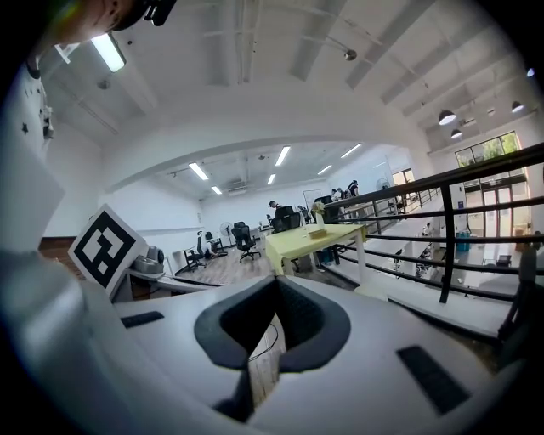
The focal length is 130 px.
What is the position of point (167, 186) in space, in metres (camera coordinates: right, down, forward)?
(-3.834, -0.979, 3.713)

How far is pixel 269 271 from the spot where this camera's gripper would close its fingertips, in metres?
2.61

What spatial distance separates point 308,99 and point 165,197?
4900 millimetres

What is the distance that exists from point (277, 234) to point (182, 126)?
215.4cm

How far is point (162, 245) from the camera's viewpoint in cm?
313.7

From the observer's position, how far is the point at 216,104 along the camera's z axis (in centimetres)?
141.6

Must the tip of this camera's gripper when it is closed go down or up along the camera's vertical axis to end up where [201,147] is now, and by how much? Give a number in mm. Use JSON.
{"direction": "up", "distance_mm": 985}

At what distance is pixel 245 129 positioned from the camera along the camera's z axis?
1621 millimetres

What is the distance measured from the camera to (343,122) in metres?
1.98

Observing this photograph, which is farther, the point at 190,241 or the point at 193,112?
the point at 190,241

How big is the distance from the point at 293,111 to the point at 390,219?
199.4 cm

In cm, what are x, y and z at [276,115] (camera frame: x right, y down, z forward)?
(2.5, -150.5, 166.6)

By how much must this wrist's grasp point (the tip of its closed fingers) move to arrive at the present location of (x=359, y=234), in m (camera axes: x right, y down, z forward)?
(0.770, 0.130, 0.930)

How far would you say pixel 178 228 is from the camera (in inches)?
163.71

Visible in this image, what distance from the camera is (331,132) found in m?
1.94

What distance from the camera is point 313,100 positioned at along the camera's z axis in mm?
1735

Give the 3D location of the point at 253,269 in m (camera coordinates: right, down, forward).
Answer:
(-0.486, 1.277, 2.772)

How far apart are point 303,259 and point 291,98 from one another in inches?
107.65

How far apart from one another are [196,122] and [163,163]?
765mm

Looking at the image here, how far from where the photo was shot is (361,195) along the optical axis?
1080 mm

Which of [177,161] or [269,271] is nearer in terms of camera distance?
[177,161]

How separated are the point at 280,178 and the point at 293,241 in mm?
4821

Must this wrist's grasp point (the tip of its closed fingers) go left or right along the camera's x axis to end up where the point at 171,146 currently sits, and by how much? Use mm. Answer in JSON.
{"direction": "left", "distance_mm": 1489}

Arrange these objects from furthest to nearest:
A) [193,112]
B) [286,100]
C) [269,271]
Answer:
[269,271]
[286,100]
[193,112]

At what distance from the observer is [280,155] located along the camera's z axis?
3.79 m

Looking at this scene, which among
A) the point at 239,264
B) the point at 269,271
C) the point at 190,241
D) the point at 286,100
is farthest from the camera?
the point at 190,241

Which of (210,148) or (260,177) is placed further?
(260,177)
